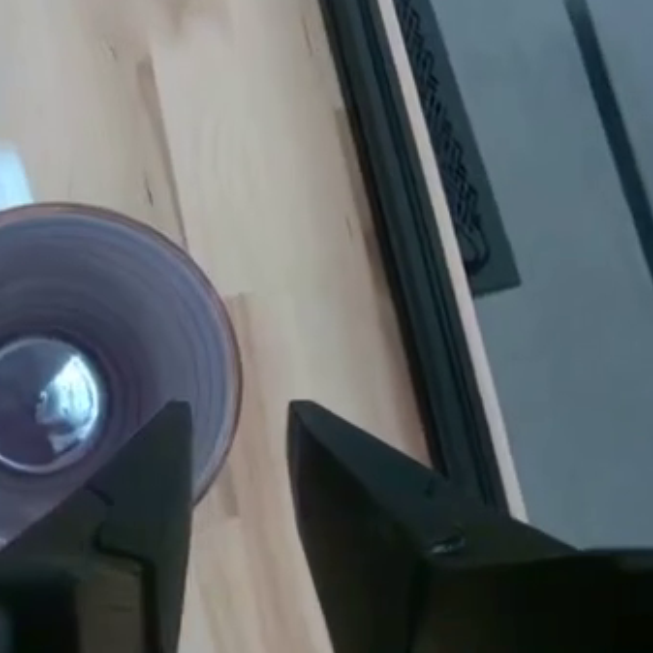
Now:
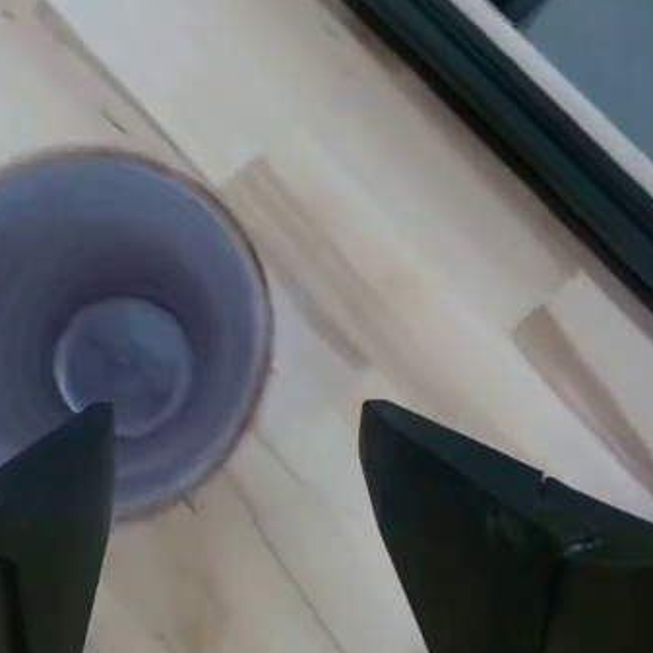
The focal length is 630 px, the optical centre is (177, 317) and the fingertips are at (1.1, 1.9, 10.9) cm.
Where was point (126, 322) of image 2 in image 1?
[58, 366]
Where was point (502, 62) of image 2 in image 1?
[454, 320]
